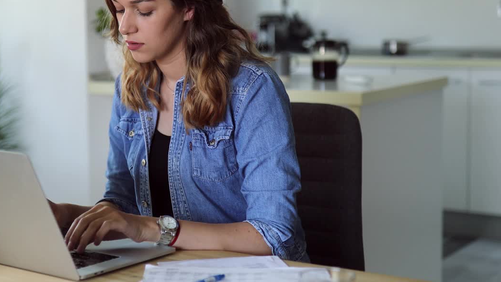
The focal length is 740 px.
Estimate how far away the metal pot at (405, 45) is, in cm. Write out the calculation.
Edge pixels: (382, 43), (427, 39)
Real size ≈ 28.4 cm
Apparent size = √((427 − 382)² + (43 − 39)²) = 45 px
Distance = focal length × real size ÷ apparent size = 740 × 28.4 ÷ 45 = 467.0 cm
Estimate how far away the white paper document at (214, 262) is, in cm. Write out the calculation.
Edge pixels: (157, 263), (284, 263)
Real size ≈ 19.9 cm
Apparent size = 284 − 157 = 127 px
Distance = focal length × real size ÷ apparent size = 740 × 19.9 ÷ 127 = 116.0 cm
